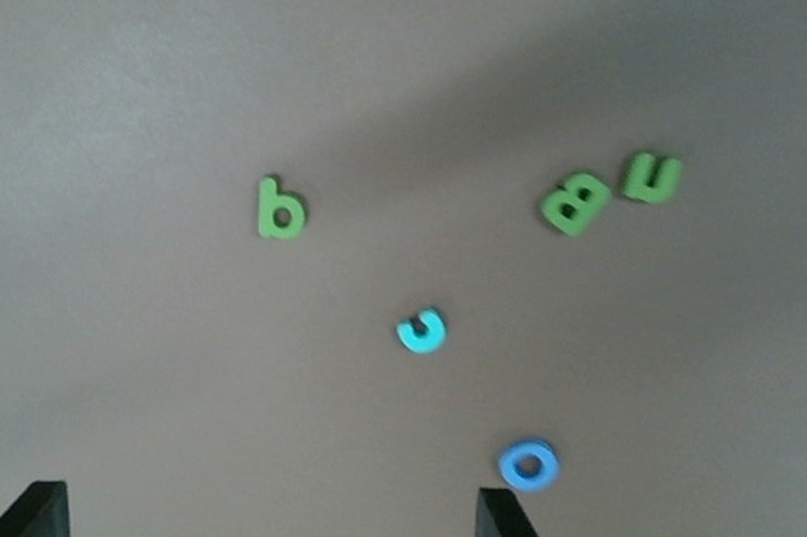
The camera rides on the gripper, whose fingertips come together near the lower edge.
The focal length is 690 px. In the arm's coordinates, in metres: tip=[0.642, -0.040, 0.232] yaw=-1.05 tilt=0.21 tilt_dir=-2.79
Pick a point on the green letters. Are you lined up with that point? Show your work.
Green letters: pixel (281, 209)
Going straight down, the gripper lands at: (312, 250)
Error right in the picture ≈ -0.016 m
Error up in the picture ≈ 0.024 m
Picture right, in the arm's axes = (cos(yaw), sin(yaw)) = (cos(-1.05), sin(-1.05)) = (0.498, -0.867)
Picture up, in the arm's axes = (-sin(yaw), cos(yaw)) = (0.867, 0.498)
Move = error right × picture right + error up × picture up = -0.016 × (0.498, -0.867) + 0.024 × (0.867, 0.498) = (0.013, 0.026) m
Goal = tip + move = (0.642, -0.040) + (0.013, 0.026) = (0.655, -0.014) m
Distance to move = √(0.013² + 0.026²) = 0.029 m
Lined up (within 0.02 m)? 0.029 ≥ 0.02, so no
